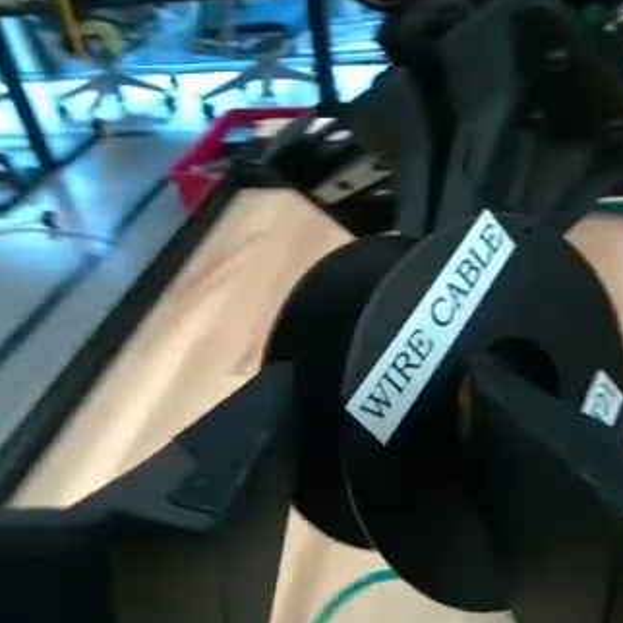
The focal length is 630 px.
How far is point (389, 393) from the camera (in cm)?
10.0
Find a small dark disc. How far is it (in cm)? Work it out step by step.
Position in the image: (327, 300)
Opposite edges: (307, 519), (345, 247)
Size in the image = sqrt((345 - 307)^2 + (519 - 247)^2) = 275 px
Actual size: about 5.2 cm
Depth = focal length * actual size / size in the image = 630 * 5.2 / 275 = 11.9 cm
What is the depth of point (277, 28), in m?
2.918
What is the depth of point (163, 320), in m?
0.486
